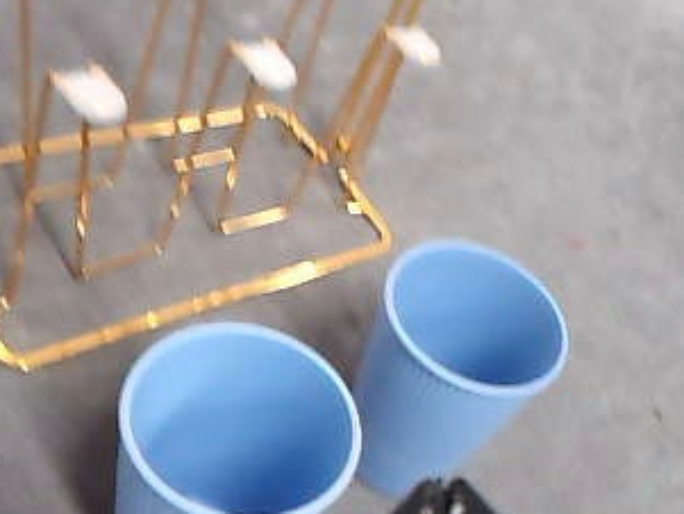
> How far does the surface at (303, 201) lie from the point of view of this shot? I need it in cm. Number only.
61.1
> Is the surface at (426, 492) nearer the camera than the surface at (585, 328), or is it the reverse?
surface at (426, 492)
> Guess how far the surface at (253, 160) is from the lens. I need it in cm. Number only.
62.5
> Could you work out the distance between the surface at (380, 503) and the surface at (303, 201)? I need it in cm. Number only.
20.2
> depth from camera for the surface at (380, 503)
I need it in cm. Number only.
48.1
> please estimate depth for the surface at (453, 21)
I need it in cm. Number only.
80.5
